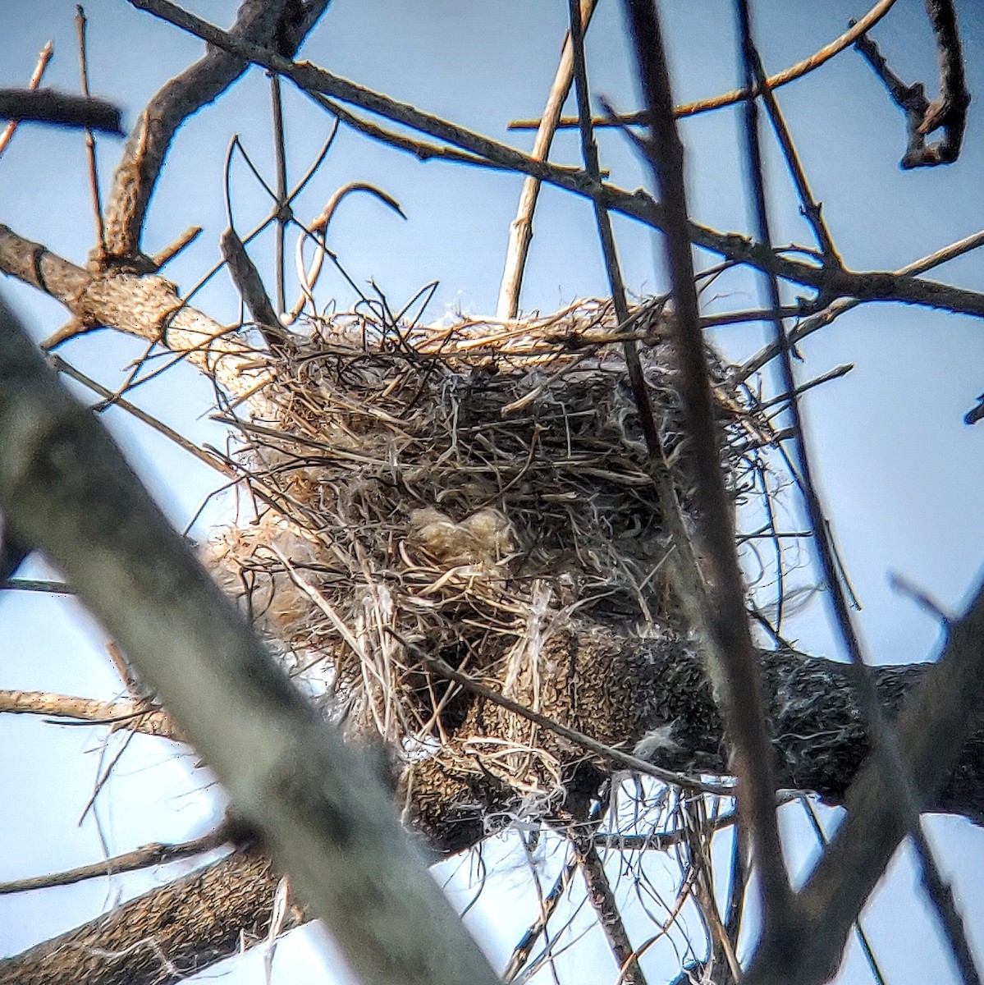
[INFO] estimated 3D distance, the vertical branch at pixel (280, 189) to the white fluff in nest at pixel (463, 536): 96mm
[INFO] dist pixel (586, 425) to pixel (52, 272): 146mm
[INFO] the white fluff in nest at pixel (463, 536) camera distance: 282mm
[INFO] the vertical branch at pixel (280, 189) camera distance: 332mm
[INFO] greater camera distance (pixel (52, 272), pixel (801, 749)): pixel (52, 272)
